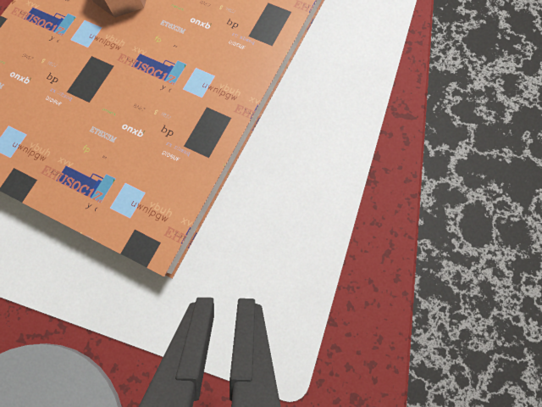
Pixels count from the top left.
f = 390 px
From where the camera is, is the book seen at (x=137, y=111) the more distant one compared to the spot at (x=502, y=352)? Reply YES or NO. NO.
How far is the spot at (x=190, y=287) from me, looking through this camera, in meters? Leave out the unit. 0.206
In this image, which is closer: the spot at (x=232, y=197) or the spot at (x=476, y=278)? spot at (x=232, y=197)
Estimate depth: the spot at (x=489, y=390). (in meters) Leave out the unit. 1.001
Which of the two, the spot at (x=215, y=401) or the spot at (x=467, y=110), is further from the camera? spot at (x=467, y=110)
